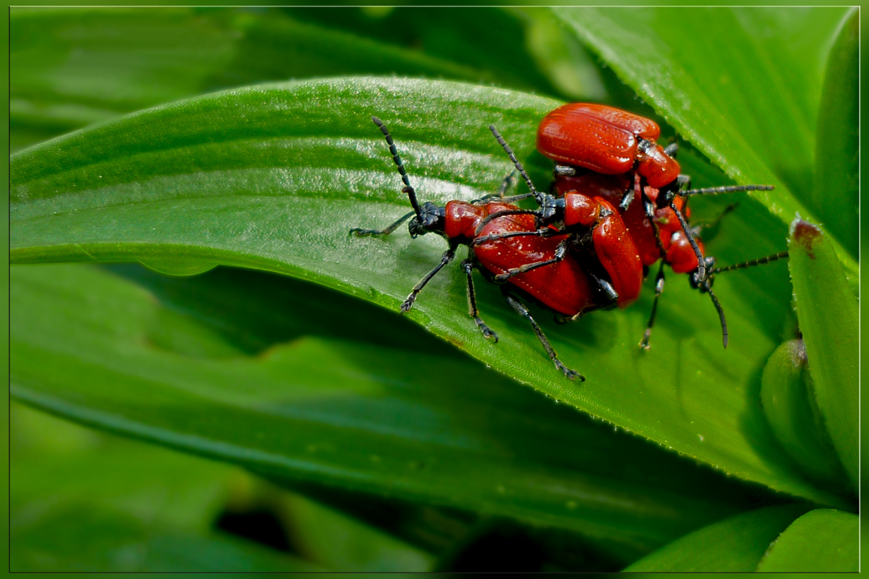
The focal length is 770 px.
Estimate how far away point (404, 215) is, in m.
0.029
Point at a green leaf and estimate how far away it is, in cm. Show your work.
Pixel: (351, 182)
Edge pixels: (41, 145), (838, 503)
Apparent size = sqrt((838 - 41)**2 + (503 - 145)**2) = 874 px
Physical size ~ 3.1 cm
Distance from the camera = focal length * physical size / apparent size = 770 * 3.1 / 874 = 2.7 cm
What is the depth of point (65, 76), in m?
0.041
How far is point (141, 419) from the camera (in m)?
0.032
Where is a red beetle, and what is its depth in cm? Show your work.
Pixel: (627, 189)
Edge pixels: (546, 116), (727, 343)
Apparent size = sqrt((727 - 546)**2 + (343 - 116)**2) = 290 px
Physical size ~ 1.3 cm
Distance from the camera = focal length * physical size / apparent size = 770 * 1.3 / 290 = 3.5 cm
